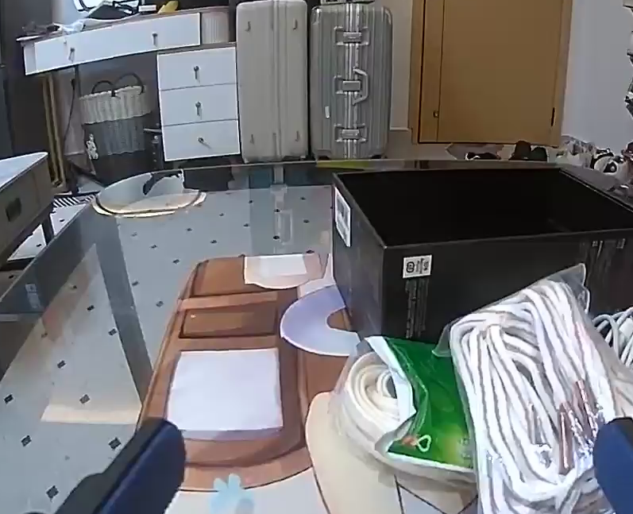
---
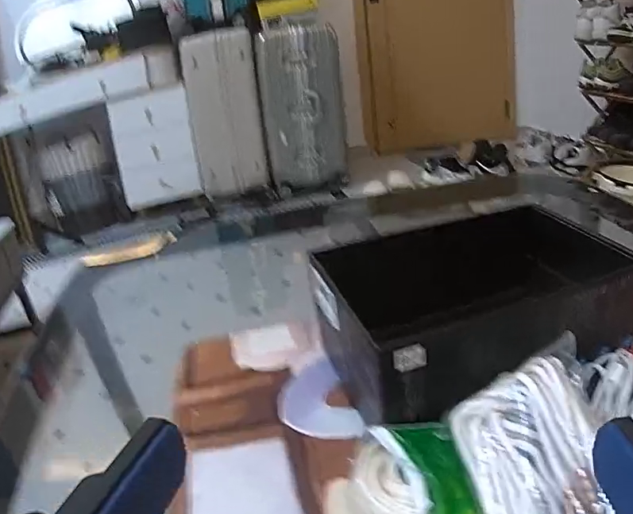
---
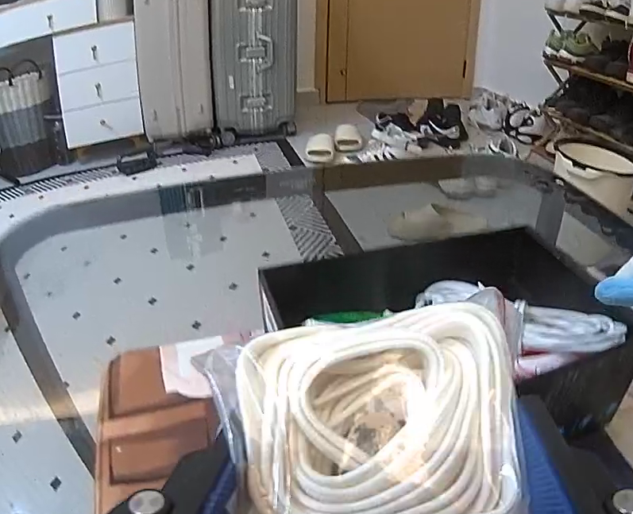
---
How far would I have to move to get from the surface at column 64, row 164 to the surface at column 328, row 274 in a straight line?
201.1 cm
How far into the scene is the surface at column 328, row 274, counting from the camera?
26.5 cm
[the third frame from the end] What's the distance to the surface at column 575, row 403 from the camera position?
12.9 cm
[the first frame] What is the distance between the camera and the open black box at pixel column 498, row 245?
20.5 cm
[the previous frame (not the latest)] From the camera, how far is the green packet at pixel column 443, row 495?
16.4 cm
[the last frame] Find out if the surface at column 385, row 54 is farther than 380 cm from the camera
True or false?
False
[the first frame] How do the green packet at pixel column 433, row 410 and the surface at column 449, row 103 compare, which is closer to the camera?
The green packet at pixel column 433, row 410
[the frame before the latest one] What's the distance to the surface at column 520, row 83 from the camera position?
251.2 cm
